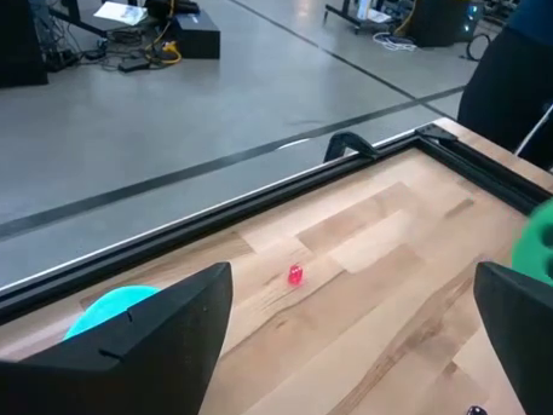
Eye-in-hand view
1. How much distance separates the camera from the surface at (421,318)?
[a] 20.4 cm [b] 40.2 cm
[b]
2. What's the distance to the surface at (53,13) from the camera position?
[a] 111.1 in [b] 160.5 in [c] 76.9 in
[a]
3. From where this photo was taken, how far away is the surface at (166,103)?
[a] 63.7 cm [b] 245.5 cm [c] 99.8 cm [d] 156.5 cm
[b]
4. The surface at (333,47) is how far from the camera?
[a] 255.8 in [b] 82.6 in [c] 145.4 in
[c]
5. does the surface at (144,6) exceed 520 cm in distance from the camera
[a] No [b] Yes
[a]
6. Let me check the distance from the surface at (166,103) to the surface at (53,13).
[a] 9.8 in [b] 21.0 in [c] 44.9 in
[c]
